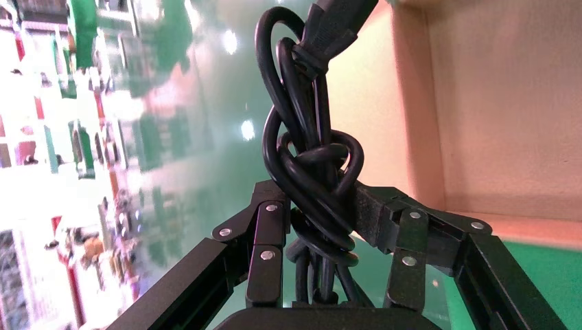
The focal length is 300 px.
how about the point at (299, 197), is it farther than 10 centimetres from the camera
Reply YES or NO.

YES

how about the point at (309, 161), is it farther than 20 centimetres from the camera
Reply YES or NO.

NO

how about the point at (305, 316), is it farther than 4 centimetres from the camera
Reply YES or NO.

YES

